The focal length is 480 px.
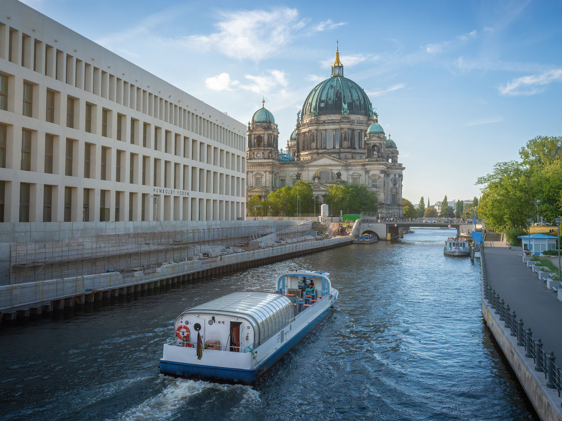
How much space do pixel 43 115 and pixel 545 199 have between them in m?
70.8

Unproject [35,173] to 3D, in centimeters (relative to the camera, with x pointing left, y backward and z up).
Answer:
(2286, -4490, 345)

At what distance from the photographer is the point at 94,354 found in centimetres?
2405

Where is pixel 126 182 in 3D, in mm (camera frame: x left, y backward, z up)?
(18798, -58616, 3444)

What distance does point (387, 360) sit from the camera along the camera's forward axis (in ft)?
81.1

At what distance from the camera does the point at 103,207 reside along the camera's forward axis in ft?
182

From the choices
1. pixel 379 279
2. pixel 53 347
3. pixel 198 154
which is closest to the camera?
pixel 53 347

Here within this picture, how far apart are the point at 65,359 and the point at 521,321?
21.1 meters

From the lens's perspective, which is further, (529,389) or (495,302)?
(495,302)

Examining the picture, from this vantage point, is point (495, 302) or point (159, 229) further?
point (159, 229)

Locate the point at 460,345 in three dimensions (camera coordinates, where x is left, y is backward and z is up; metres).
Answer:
(-10.17, -26.95, -7.68)

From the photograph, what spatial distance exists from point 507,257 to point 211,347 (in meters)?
48.0

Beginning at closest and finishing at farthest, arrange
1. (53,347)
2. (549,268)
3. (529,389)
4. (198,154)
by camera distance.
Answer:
(529,389), (53,347), (549,268), (198,154)

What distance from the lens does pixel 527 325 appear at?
22.6 meters

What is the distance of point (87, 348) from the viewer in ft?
81.9

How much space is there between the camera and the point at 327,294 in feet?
113

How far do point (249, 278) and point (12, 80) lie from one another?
2956cm

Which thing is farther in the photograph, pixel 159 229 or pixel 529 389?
pixel 159 229

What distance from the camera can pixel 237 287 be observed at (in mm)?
45623

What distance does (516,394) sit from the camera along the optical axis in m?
19.5

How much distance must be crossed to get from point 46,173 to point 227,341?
3405cm

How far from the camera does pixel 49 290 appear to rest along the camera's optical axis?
31908mm

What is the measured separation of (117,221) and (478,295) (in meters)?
40.5
